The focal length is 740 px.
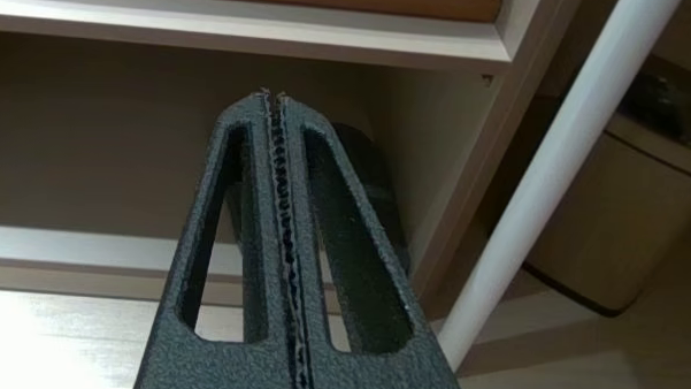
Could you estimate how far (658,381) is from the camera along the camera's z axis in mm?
1011

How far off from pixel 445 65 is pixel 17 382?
0.578 meters

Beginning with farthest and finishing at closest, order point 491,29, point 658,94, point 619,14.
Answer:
point 658,94
point 491,29
point 619,14

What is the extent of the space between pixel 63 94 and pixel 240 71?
28.0 cm

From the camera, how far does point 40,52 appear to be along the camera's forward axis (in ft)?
3.595

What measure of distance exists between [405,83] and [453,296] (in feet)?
0.916

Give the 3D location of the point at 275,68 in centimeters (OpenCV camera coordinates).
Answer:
(-11.4, -20.1, 118.3)

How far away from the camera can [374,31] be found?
2.273 ft

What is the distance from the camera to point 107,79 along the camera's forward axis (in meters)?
1.090

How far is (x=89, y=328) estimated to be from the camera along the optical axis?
874 millimetres

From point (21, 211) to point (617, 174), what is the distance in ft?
2.369

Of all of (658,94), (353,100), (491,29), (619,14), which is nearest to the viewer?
(619,14)

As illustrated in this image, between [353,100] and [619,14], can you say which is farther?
[353,100]

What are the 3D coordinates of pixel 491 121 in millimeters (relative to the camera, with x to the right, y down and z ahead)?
(135, -71, 754)

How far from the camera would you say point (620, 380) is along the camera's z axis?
100.1cm

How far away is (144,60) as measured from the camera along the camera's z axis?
3.725 ft

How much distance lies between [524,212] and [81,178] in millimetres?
559

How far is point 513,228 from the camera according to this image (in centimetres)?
75.9

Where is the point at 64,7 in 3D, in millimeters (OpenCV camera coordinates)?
(-246, -165, 619)

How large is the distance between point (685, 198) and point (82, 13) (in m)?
0.683

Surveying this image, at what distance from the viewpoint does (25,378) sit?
81.1cm
